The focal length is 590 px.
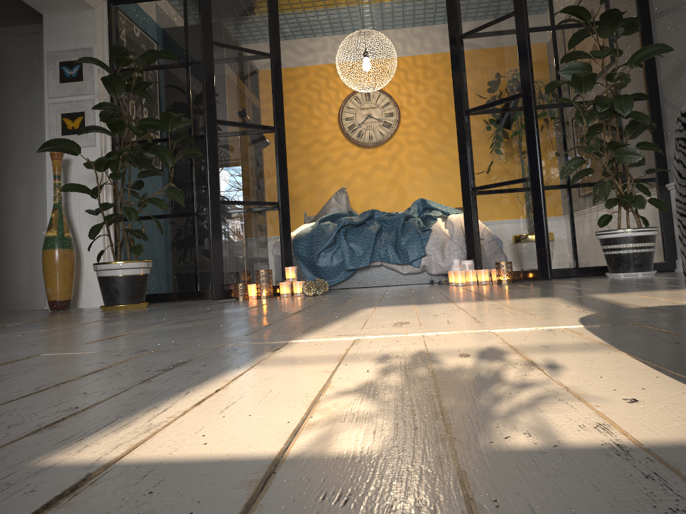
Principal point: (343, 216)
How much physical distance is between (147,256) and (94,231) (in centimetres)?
84

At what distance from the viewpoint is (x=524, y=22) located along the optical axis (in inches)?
151

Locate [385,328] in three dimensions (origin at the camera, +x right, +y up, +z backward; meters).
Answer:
(0.11, -0.30, -1.57)

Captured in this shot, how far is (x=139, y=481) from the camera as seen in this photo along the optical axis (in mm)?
497

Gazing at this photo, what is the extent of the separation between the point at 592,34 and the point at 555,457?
4.01m

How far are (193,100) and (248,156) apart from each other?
0.72 meters

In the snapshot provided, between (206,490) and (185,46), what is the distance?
4.46 metres

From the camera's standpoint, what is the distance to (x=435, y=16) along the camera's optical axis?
6.79 meters

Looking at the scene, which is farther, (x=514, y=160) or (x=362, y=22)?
(x=362, y=22)

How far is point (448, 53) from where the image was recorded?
700 centimetres

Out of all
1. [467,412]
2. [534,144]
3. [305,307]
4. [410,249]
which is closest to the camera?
[467,412]

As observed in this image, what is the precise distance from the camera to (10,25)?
189 inches

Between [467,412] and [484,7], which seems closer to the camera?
[467,412]

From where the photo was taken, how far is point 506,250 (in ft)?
12.9

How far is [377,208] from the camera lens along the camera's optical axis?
6.94 metres

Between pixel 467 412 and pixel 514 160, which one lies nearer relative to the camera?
pixel 467 412

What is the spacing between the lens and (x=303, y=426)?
0.63m

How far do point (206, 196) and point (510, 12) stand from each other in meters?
2.49

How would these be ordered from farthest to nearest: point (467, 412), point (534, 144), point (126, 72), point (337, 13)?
point (337, 13), point (126, 72), point (534, 144), point (467, 412)

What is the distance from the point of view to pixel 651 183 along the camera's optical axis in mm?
4094

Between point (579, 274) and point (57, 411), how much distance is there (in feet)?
12.7

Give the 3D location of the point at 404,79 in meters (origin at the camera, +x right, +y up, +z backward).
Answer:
(0.73, 1.62, -7.03)

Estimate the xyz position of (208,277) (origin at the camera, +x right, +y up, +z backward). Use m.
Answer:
(-0.99, -0.45, -4.36)
